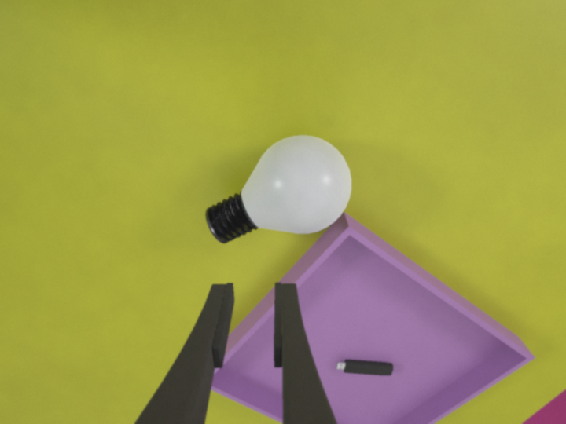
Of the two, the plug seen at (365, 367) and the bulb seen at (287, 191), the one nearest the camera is the bulb.
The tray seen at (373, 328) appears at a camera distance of 11 inches.
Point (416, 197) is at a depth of 9 inches.
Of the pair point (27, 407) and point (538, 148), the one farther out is point (27, 407).
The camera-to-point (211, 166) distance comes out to 9 inches.
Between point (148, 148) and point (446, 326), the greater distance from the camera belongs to point (446, 326).
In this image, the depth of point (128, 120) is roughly 8 inches.
